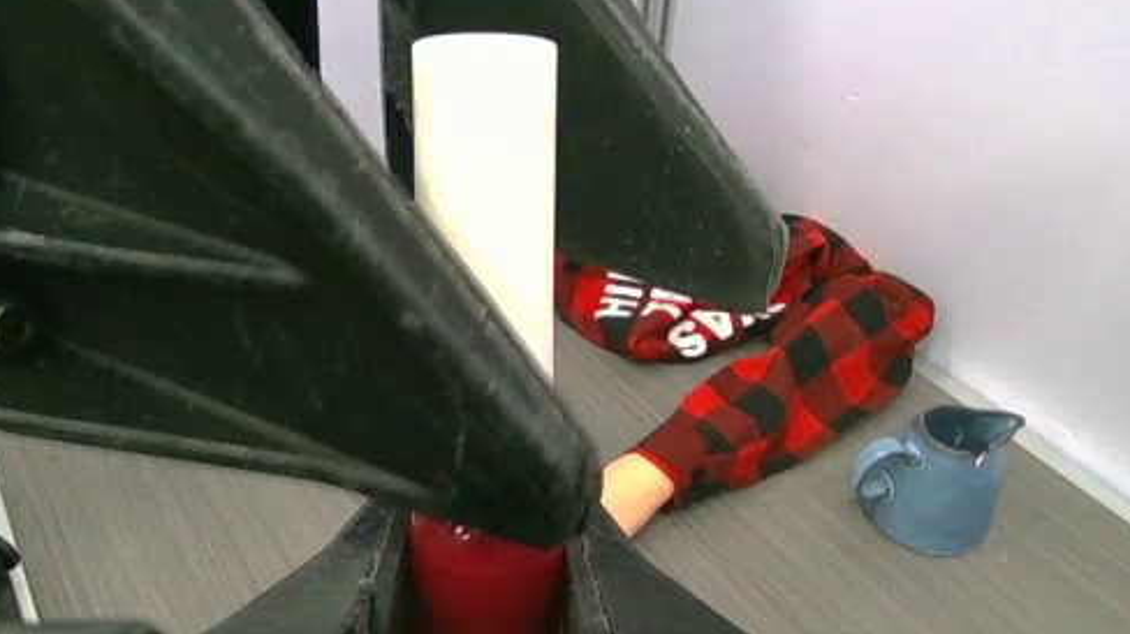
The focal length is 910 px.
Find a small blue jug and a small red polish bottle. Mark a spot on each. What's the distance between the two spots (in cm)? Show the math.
Small blue jug: pixel (936, 477), depth ≈ 61.1 cm
Small red polish bottle: pixel (487, 628), depth ≈ 11.0 cm
Offset across the image ≈ 29.3 cm
Depth offset = 61.1 − 11.0 = 50.1 cm
Distance = √(offset across the image² + depth offset²) = √(29.3² + 50.1²) = 58.0 cm
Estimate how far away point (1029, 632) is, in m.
0.60
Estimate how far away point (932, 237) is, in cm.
76.4
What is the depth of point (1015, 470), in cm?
70.2
